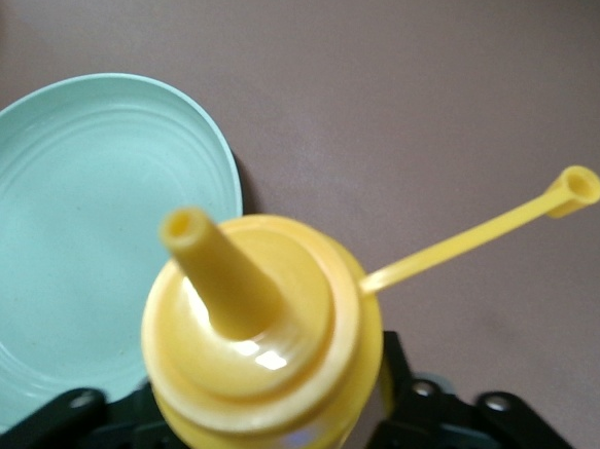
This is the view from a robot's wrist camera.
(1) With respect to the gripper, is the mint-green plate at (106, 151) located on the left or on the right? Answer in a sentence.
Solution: To center on the mint-green plate at (106, 151), the arm must translate left.
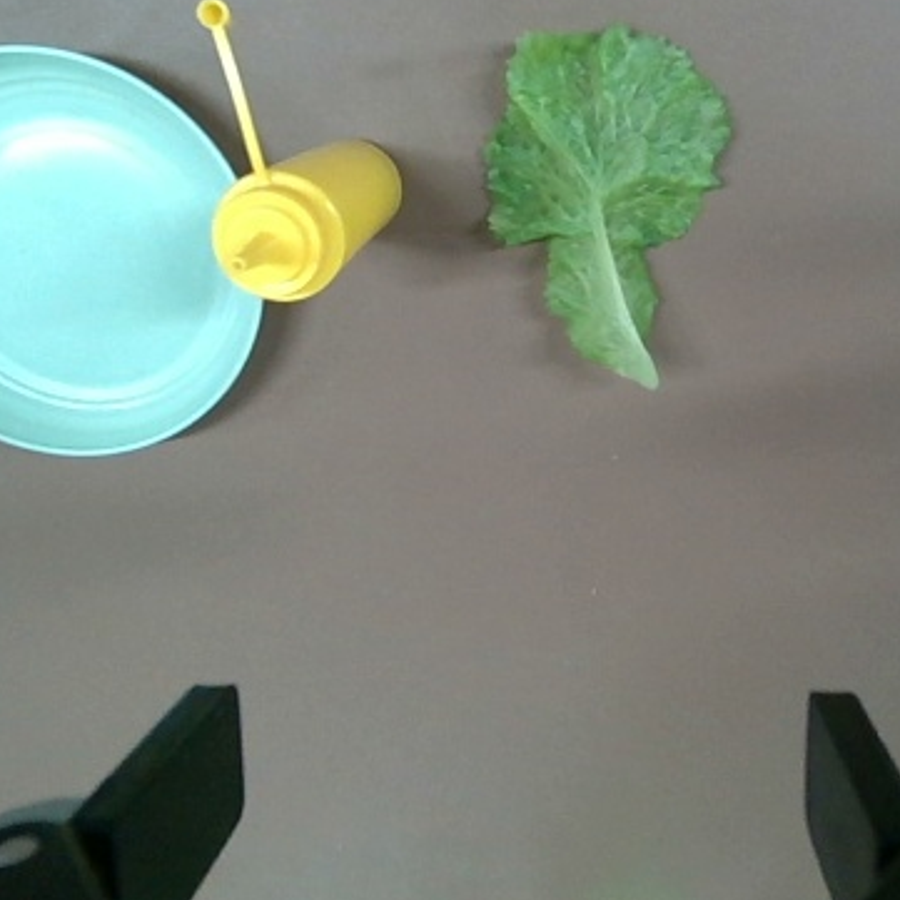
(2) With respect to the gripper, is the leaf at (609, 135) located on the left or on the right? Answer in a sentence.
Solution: To center on the leaf at (609, 135), the arm must translate right.
